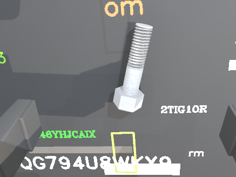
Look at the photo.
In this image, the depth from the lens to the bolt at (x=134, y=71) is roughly 0.195 meters.
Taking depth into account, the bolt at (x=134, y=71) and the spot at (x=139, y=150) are 0.107 meters apart.
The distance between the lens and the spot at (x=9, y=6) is 0.207 meters.
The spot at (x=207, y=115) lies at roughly 0.226 meters from the camera.
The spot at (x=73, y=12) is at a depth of 0.201 meters.
